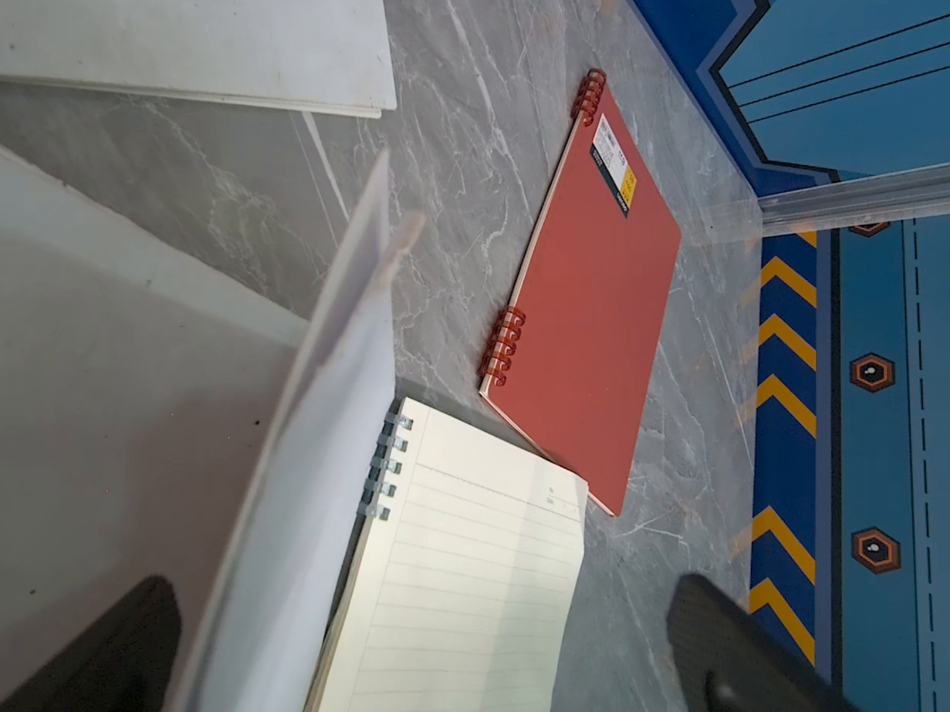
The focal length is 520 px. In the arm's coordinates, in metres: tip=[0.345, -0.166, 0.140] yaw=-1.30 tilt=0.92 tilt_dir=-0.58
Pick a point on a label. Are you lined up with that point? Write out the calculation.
Label: at (606, 150)
Where the gripper would land if lowered vertically: (182, 488)
Gap right in the image ≈ 0.298 m
Gap up in the image ≈ 0.191 m
Image right, in the arm's axes = (cos(yaw), sin(yaw)) = (cos(-1.30), sin(-1.30)) = (0.267, -0.964)
Image up, in the arm's axes = (-sin(yaw), cos(yaw)) = (0.964, 0.267)
Move = gap right × image right + gap up × image up = 0.298 × (0.267, -0.964) + 0.191 × (0.964, 0.267) = (0.264, -0.236) m
New position = tip + move = (0.345, -0.166) + (0.264, -0.236) = (0.609, -0.402) m
Distance to move = √(0.264² + (-0.236)²) = 0.354 m
Lined up (within 0.02 m)? 0.354 ≥ 0.02, so no
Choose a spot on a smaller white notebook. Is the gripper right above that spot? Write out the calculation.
Smaller white notebook: at (431, 699)
Where the gripper would land if lowered vertically: (182, 488)
Gap right in the image ≈ 0.121 m
Gap up in the image ≈ -0.114 m
Image right, in the arm's axes = (cos(yaw), sin(yaw)) = (cos(-1.30), sin(-1.30)) = (0.267, -0.964)
Image up, in the arm's axes = (-sin(yaw), cos(yaw)) = (0.964, 0.267)
Move = gap right × image right + gap up × image up = 0.121 × (0.267, -0.964) + (-0.114) × (0.964, 0.267) = (-0.078, -0.147) m
New position = tip + move = (0.345, -0.166) + (-0.078, -0.147) = (0.267, -0.313) m
Distance to move = √((-0.078)² + (-0.147)²) = 0.166 m
Lined up (within 0.02 m)? 0.166 ≥ 0.02, so no
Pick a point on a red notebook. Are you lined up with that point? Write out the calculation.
Red notebook: at (575, 339)
Where the gripper would land if lowered vertically: (182, 488)
Gap right in the image ≈ 0.257 m
Gap up in the image ≈ 0.055 m
Image right, in the arm's axes = (cos(yaw), sin(yaw)) = (cos(-1.30), sin(-1.30)) = (0.267, -0.964)
Image up, in the arm's axes = (-sin(yaw), cos(yaw)) = (0.964, 0.267)
Move = gap right × image right + gap up × image up = 0.257 × (0.267, -0.964) + 0.055 × (0.964, 0.267) = (0.122, -0.233) m
New position = tip + move = (0.345, -0.166) + (0.122, -0.233) = (0.467, -0.399) m
Distance to move = √(0.122² + (-0.233)²) = 0.263 m
Lined up (within 0.02 m)? 0.263 ≥ 0.02, so no
